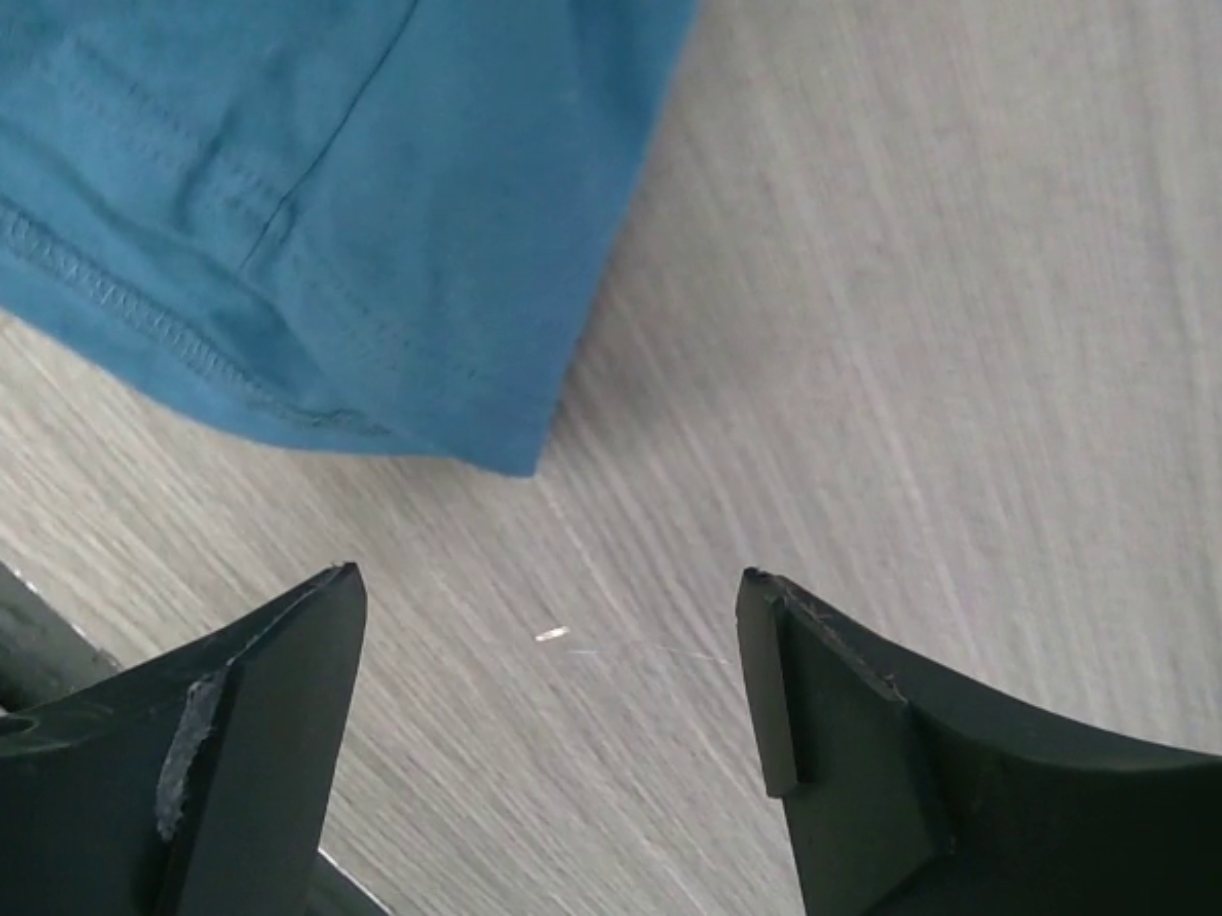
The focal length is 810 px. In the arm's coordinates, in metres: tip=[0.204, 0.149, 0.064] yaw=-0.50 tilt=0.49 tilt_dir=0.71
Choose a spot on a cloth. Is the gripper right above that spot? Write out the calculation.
Cloth: pixel (325, 220)
Going straight down, the gripper lands at: (516, 478)
Error right in the image ~ -0.038 m
Error up in the image ~ 0.061 m
Image right, in the arm's axes = (cos(yaw), sin(yaw)) = (cos(-0.50), sin(-0.50)) = (0.878, -0.479)
Image up, in the arm's axes = (-sin(yaw), cos(yaw)) = (0.479, 0.878)
Move = error right * image right + error up * image up = -0.038 * (0.878, -0.479) + 0.061 * (0.479, 0.878) = (-0.004, 0.072) m
Target = tip + move = (0.204, 0.149) + (-0.004, 0.072) = (0.200, 0.221) m
Length of the move = sqrt((-0.004)**2 + 0.072**2) = 0.072 m
Lined up (within 0.02 m)? 0.072 >= 0.02, so no
